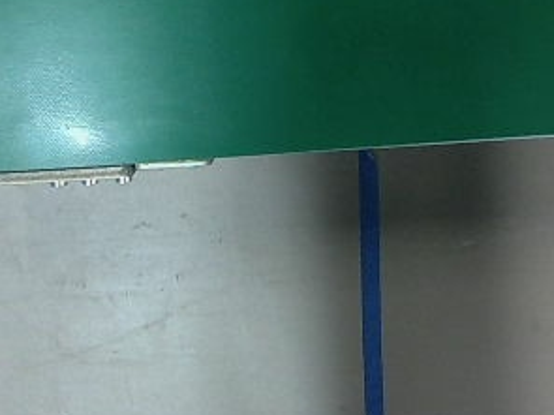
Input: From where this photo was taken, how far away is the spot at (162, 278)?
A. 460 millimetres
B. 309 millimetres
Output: A
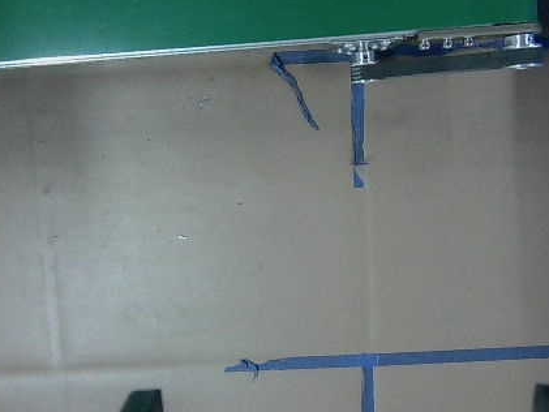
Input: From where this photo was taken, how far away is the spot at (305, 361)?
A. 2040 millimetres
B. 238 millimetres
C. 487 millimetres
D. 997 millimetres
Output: C
